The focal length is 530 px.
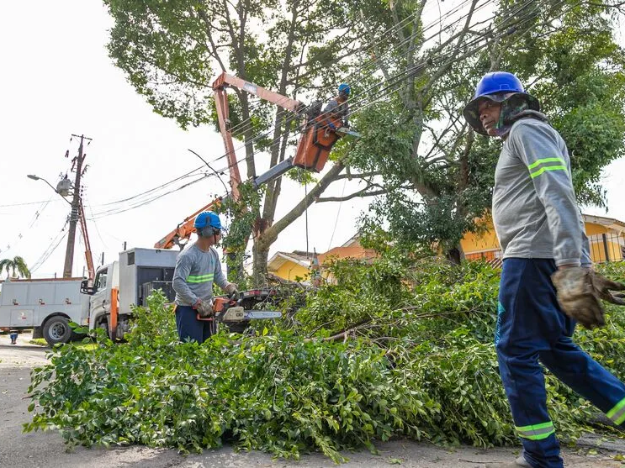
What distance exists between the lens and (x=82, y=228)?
96.6 feet

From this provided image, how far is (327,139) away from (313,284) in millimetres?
5196

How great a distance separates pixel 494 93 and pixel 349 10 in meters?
15.1

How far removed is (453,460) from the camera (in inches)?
119

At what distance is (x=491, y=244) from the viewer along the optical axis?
18.0 metres

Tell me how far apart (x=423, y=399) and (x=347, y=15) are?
15.8m

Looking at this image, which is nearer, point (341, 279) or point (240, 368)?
point (240, 368)

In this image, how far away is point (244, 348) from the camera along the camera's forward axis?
386cm

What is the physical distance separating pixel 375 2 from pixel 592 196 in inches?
330

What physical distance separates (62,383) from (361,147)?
29.2ft

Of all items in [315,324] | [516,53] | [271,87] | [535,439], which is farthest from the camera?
[271,87]

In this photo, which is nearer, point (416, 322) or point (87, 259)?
point (416, 322)

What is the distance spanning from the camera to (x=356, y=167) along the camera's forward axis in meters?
11.7

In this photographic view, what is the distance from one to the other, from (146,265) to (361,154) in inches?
255

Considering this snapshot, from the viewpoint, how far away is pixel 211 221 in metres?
5.17

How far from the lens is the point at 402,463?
9.71ft

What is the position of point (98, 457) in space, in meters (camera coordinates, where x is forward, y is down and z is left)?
(3.01, 1.25, 1.19)

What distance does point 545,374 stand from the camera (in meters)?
3.51

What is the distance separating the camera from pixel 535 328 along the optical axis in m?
2.34

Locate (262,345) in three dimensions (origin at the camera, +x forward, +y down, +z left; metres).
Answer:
(3.57, 0.75, 0.33)

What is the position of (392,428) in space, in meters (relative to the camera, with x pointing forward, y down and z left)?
(3.30, 1.20, -0.50)

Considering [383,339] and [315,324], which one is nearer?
[383,339]

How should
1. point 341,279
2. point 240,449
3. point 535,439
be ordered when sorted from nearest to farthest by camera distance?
point 535,439 < point 240,449 < point 341,279
